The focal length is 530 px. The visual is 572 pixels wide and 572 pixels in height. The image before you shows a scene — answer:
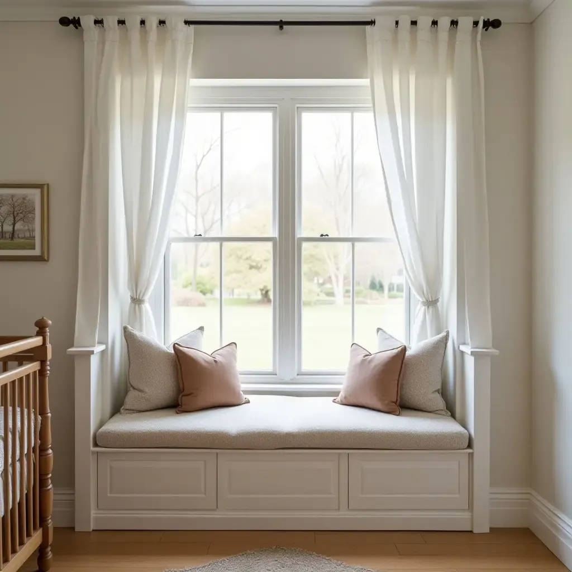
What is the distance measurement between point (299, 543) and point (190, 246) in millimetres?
1791

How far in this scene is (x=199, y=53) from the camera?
298cm

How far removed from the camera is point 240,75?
2992mm

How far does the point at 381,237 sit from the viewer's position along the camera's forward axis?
328 centimetres

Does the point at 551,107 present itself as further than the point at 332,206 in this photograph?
No

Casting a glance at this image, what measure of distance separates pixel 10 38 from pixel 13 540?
256 centimetres

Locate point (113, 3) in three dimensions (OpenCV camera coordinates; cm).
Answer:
(-95, -156, 292)

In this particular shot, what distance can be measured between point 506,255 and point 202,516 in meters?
2.14

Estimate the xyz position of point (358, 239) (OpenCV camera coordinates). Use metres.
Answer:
(0.45, -0.29, 3.29)

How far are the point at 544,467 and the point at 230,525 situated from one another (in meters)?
1.65

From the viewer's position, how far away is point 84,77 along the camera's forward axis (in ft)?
9.55

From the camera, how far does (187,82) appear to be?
2939 millimetres

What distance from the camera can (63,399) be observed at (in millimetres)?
2955

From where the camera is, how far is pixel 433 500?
2.70 meters

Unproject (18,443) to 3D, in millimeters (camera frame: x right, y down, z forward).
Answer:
(-1096, 645, 2180)

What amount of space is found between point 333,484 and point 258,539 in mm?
452

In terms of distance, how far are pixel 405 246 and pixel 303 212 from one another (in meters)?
0.68

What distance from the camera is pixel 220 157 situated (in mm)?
3301

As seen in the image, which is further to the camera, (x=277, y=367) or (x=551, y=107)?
(x=277, y=367)

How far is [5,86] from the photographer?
9.64 ft
